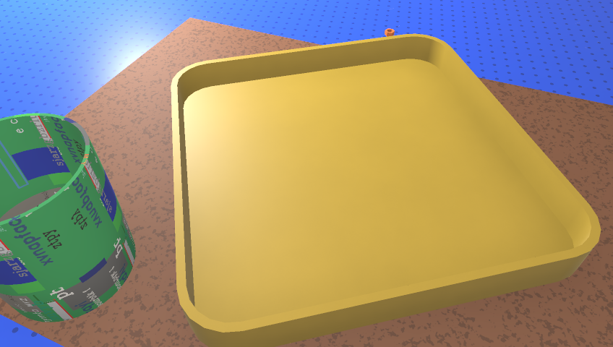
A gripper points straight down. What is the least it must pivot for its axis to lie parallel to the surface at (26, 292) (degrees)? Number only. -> 2
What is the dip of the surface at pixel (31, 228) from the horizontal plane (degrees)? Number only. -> 90
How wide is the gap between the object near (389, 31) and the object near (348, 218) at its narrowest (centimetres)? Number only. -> 4.7
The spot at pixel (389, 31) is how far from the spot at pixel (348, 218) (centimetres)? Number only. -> 28.3
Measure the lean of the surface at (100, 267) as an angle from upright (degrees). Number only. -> 2
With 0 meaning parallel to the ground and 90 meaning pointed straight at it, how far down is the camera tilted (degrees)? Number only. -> 46
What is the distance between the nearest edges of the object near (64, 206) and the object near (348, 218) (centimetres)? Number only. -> 3.2
